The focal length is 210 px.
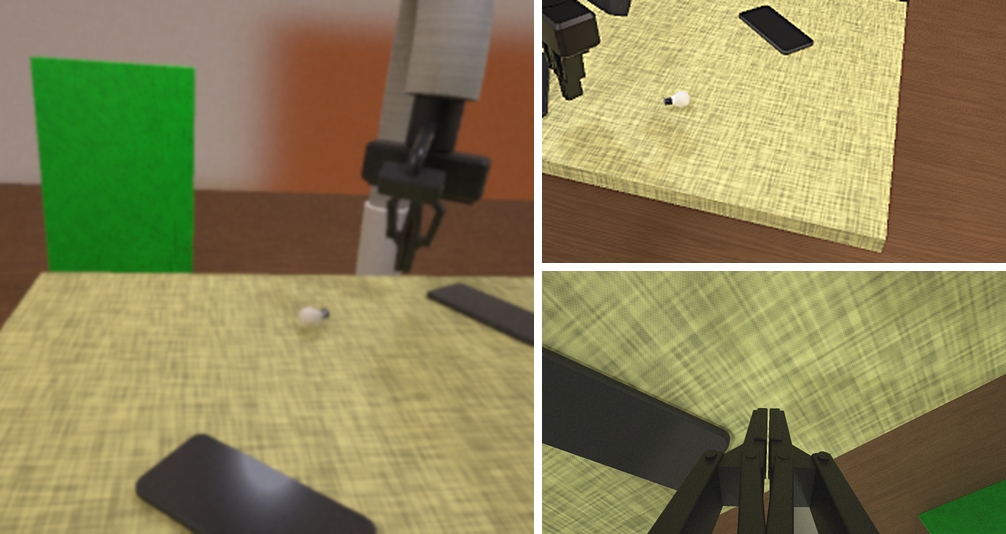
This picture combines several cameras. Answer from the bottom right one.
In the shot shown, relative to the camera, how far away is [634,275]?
12.3 cm

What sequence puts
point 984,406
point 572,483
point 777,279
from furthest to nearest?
1. point 984,406
2. point 572,483
3. point 777,279

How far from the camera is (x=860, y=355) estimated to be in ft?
0.49

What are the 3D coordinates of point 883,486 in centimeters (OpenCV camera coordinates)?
(74.6, 57.8, 146.2)

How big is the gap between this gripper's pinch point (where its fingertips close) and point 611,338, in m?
0.12

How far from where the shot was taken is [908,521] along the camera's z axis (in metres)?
1.64

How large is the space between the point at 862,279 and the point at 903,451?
1473 millimetres

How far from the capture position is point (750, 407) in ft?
0.54

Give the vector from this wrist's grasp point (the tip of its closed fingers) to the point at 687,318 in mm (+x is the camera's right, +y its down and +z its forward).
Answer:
(-51, -67, 11)

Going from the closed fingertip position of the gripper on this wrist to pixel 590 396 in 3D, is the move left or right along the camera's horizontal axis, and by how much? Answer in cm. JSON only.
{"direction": "left", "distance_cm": 12.0}

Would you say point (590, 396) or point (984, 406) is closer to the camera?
point (590, 396)

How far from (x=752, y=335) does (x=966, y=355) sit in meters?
0.15

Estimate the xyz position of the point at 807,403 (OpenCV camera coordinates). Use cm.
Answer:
(2.5, 0.1, 16.4)

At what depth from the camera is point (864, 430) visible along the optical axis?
178mm

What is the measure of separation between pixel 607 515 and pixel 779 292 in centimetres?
25.0

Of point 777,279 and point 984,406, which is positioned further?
point 984,406

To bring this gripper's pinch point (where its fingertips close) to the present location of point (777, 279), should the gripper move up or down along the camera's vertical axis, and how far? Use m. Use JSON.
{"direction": "up", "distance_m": 0.087}

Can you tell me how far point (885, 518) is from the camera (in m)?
1.60

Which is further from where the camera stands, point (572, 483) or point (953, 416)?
point (953, 416)

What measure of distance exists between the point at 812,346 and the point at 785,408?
0.05m

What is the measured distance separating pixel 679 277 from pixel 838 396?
0.428 feet

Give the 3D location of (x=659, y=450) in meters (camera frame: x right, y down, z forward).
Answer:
(-0.088, 0.037, 0.166)

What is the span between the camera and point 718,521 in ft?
4.98

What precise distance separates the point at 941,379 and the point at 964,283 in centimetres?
6.4

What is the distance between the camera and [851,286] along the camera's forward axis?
5.18 inches

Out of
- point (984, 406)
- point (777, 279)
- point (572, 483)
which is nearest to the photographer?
point (777, 279)

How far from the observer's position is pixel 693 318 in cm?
13.4
